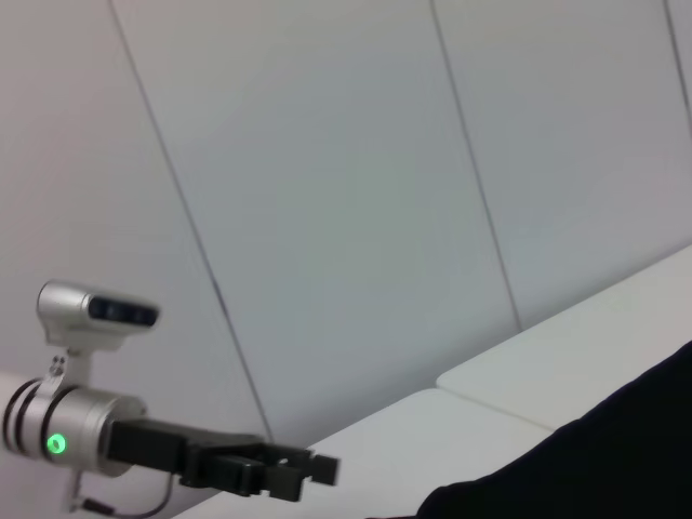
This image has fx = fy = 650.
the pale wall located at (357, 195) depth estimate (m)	0.878
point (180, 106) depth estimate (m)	0.784
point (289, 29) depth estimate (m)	0.823
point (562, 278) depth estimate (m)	1.015
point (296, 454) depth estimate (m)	0.482
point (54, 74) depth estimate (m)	0.732
